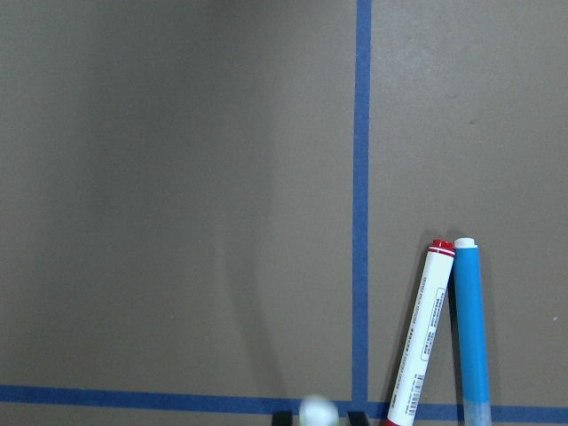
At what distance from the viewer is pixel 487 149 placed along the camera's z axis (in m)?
0.271

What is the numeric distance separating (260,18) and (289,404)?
25.2 centimetres

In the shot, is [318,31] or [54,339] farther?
[318,31]

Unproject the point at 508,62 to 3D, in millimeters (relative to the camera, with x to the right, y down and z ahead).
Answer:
(152, -101, 277)

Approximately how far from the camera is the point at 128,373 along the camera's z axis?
25.2 centimetres

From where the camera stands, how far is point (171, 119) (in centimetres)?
26.9

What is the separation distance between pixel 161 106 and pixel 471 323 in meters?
0.239

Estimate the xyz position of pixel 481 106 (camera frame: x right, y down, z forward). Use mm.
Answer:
(132, -70, 274)

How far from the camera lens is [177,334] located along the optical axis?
10.05 inches

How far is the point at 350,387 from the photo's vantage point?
254mm

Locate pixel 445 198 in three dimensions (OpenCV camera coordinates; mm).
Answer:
(105, -9, 267)

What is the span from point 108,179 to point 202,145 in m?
0.064

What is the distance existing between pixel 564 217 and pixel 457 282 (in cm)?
8.8

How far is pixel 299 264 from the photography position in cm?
26.1

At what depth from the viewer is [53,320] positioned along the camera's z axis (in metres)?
0.255

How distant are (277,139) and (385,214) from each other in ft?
0.281

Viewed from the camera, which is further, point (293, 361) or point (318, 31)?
point (318, 31)

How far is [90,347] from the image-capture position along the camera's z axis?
0.254 metres

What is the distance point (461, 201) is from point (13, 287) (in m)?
0.291

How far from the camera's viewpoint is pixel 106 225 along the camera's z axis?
26.1cm
